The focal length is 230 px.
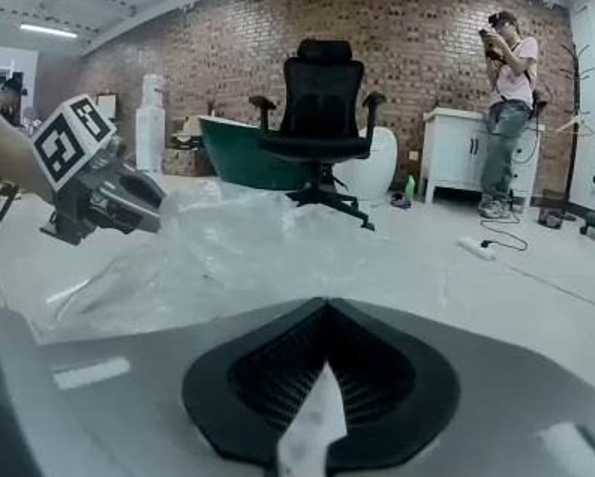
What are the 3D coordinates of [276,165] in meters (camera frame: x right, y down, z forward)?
(-0.196, -0.637, 1.939)

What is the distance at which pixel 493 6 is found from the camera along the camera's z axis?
100.3 centimetres

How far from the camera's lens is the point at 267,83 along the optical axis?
7.152ft

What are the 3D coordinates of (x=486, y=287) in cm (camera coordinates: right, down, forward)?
(63.2, 19.6, 62.6)

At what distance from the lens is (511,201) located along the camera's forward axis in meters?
1.263

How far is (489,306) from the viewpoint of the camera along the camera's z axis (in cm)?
54.1

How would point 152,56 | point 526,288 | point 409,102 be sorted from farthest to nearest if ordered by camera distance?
point 152,56 > point 409,102 > point 526,288

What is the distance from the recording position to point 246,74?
7.269 feet

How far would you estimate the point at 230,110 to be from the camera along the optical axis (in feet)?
8.037

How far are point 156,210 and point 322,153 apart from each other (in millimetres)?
746

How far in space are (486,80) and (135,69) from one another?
4963 mm

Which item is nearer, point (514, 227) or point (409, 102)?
point (514, 227)

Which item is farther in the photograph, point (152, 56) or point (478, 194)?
point (152, 56)

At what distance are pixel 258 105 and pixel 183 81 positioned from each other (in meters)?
2.508

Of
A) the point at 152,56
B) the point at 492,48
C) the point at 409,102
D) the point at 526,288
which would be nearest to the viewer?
the point at 526,288

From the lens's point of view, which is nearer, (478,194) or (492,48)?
(492,48)

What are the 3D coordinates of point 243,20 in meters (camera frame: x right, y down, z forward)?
(-0.765, -2.568, 1.964)

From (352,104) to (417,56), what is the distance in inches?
51.65

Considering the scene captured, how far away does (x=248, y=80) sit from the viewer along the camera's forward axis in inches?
88.06

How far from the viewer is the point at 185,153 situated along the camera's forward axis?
240.9 cm

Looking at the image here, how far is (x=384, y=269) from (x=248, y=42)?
2862mm

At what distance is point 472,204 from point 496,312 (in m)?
1.628

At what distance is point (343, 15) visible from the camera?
161.8 cm
